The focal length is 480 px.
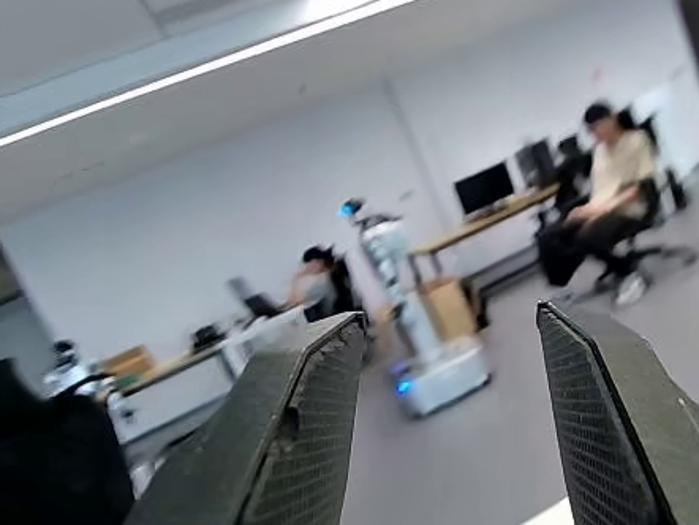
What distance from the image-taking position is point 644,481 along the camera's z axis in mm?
50

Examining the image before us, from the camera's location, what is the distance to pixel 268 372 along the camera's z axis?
72 mm

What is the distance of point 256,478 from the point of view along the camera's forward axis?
5.6 cm

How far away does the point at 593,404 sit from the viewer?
0.063 meters

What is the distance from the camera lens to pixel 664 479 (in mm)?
49

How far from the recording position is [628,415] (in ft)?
0.183

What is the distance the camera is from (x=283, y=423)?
0.209ft

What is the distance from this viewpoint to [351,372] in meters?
0.091

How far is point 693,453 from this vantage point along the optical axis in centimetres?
5.1
